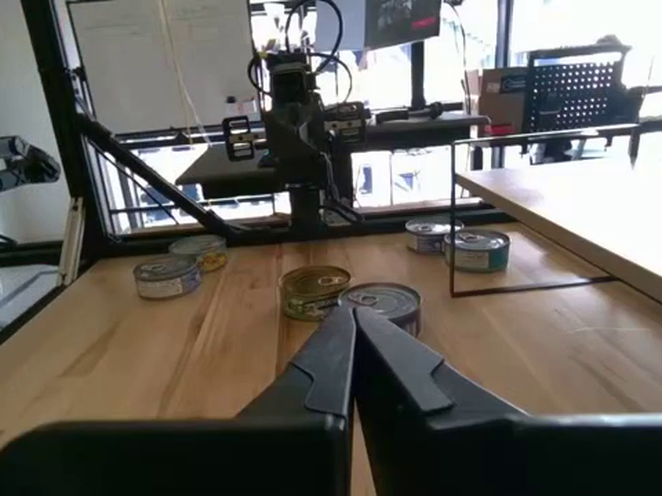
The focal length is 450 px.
I'd like the distance from the camera to the surface at column 36, row 361. Answer: Around 0.450 meters
Hey, which is nearer the camera, the surface at column 566, row 396 or the surface at column 367, row 397? Answer: The surface at column 367, row 397
The surface at column 151, row 396 vs the surface at column 563, row 94, which is nearer the lens? Answer: The surface at column 151, row 396
quick q: the surface at column 333, row 342 farther from cam than the surface at column 424, row 80? Write 1 for yes and 0 for no. Answer: 0
Estimate the true distance between the surface at column 424, row 80 and the surface at column 333, row 342. Answer: Around 1.519 meters
